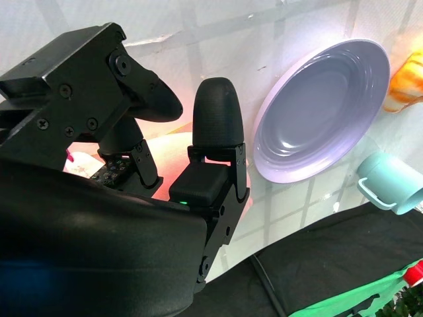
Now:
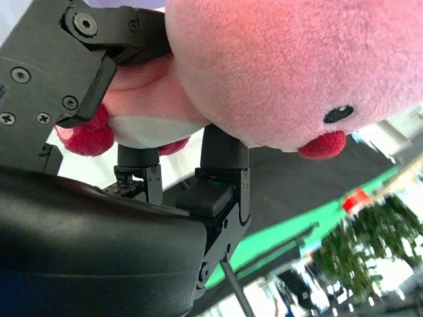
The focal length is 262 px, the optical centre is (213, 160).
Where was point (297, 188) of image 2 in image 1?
[356, 256]
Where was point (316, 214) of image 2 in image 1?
[376, 285]
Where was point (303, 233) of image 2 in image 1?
[361, 305]
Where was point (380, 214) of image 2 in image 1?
out of view
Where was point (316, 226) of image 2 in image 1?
[376, 298]
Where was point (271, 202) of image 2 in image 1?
[331, 269]
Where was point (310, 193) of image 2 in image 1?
[370, 262]
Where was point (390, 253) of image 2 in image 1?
out of view
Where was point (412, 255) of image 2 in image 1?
out of view
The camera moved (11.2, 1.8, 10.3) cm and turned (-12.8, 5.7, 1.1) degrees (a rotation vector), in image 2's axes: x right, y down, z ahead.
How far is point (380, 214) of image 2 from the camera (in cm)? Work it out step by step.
Same point in image 1: out of view, so can't triangulate
Estimated depth ≈ 320.4 cm
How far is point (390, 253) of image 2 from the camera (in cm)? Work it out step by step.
Same point in image 1: out of view, so can't triangulate
Estimated depth ≈ 316.0 cm
